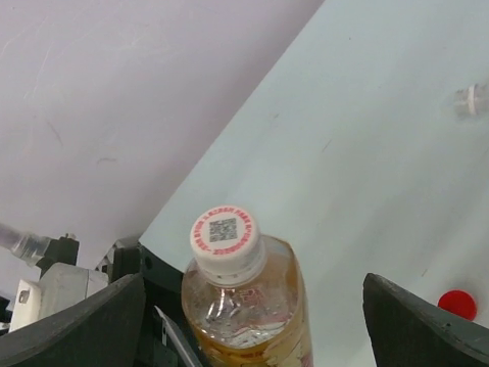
The white cap near [227, 243] is how far from the red cap near [456, 302]? [centimeters] Reply in plain English.
About 29.2cm apart.

Which one is deeper in the image, the red cap near [456, 302] or the white cap near [227, 243]? Reply in plain English.
The red cap is more distant.

Please work out how wide the white cap near [227, 243] is. [centimeters] Reply in plain English.
It measures about 2.9cm.

